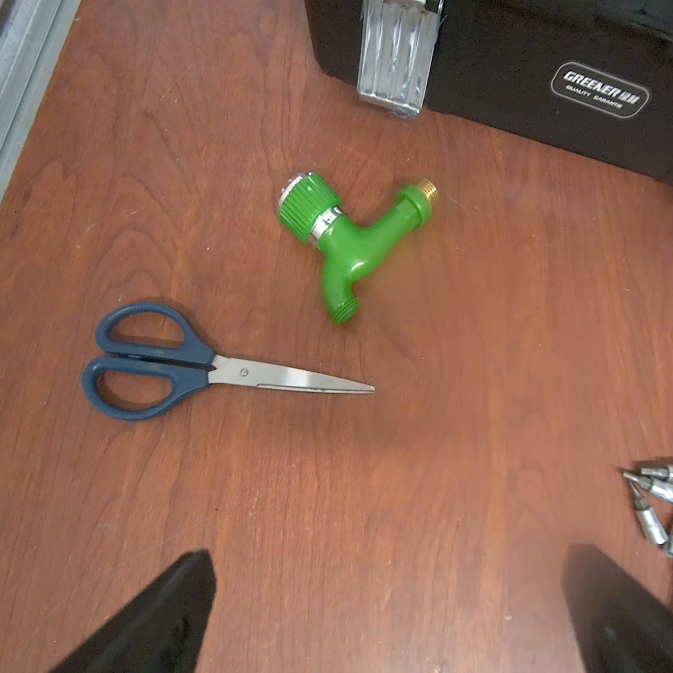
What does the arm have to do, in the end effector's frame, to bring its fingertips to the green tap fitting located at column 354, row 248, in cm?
left 2 cm / up 3 cm / forward 17 cm
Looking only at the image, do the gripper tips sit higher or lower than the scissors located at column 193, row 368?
lower
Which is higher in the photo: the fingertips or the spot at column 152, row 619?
the fingertips
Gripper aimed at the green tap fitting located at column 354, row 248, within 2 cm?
nope
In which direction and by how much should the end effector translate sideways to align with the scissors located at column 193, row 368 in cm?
left 12 cm
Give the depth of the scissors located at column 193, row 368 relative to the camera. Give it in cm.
22 cm
